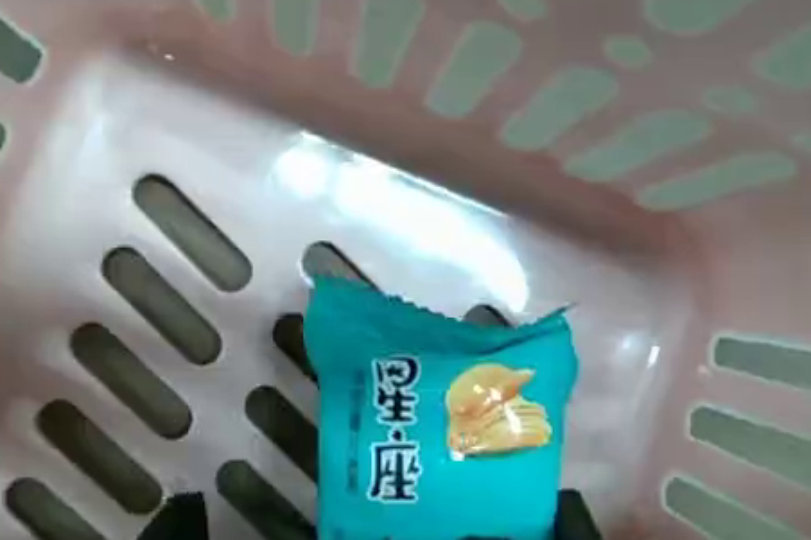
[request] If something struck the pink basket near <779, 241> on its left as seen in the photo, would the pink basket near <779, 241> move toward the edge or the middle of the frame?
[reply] the edge
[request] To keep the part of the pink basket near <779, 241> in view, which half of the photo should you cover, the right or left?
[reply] left
